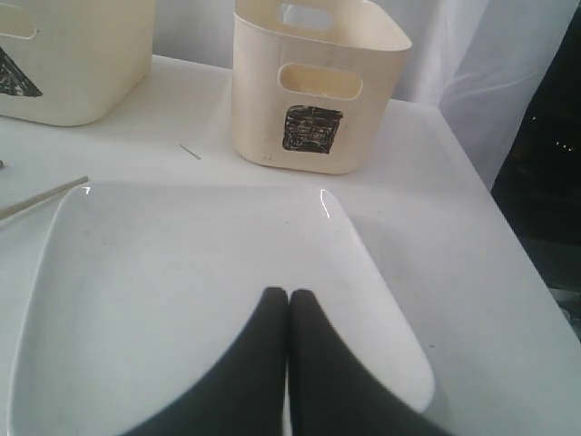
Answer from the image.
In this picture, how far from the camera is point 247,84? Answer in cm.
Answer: 44.1 cm
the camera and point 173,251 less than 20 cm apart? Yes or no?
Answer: No
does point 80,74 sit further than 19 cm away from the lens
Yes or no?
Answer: Yes
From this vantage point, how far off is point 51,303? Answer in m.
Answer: 0.306 m
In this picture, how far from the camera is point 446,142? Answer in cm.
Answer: 62.7 cm
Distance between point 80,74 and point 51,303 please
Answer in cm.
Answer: 23.9 cm
